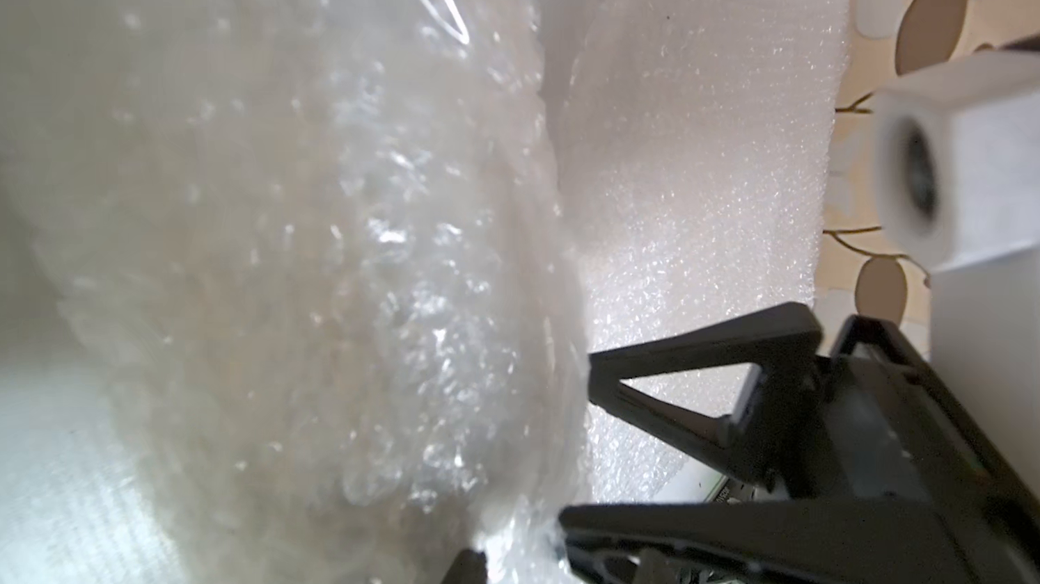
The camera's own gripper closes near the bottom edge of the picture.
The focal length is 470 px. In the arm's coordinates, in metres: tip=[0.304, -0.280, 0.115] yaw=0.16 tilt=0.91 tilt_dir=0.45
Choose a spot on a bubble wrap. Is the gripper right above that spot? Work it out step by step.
Bubble wrap: at (696, 122)
Where the gripper would land: (338, 427)
Offset right in the image ≈ 0.233 m
Offset up in the image ≈ 0.107 m
Image right, in the arm's axes = (cos(yaw), sin(yaw)) = (cos(0.16), sin(0.16)) = (0.987, 0.159)
Image up, in the arm's axes = (-sin(yaw), cos(yaw)) = (-0.159, 0.987)
Move = offset right * image right + offset up * image up = 0.233 * (0.987, 0.159) + 0.107 * (-0.159, 0.987) = (0.213, 0.143) m
Target = tip + move = (0.304, -0.280) + (0.213, 0.143) = (0.517, -0.137) m
Distance to move = sqrt(0.213^2 + 0.143^2) = 0.257 m
Lined up (within 0.02 m)? 0.257 >= 0.02, so no
